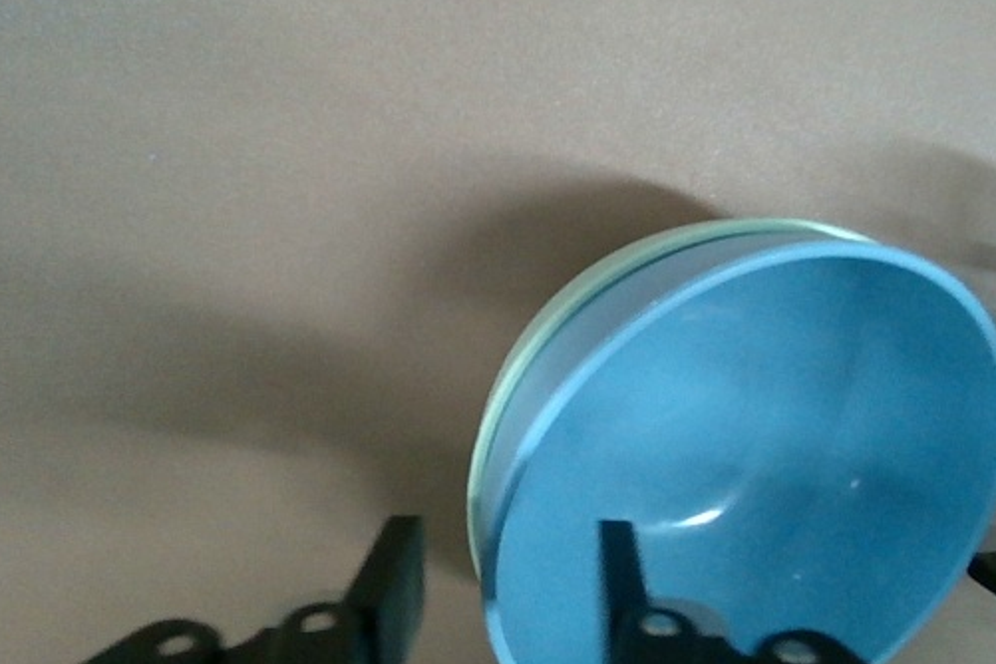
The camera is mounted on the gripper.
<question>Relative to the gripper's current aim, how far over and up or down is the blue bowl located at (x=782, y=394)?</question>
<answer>right by 0.076 m and up by 0.029 m</answer>
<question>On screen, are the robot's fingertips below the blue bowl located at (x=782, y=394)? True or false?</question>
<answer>true</answer>
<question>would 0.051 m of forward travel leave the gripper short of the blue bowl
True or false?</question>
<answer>true</answer>
